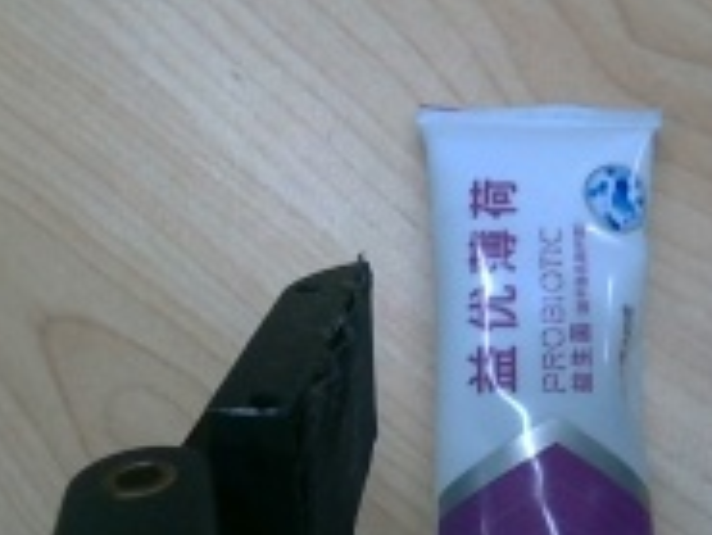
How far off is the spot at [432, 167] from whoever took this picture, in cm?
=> 15.3 centimetres.
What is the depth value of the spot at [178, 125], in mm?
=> 174 millimetres.
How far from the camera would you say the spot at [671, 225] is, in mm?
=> 154 millimetres.
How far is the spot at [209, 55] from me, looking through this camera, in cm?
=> 17.8 centimetres.
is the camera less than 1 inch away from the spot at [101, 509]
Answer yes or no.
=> No.
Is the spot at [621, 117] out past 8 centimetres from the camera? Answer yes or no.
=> Yes.
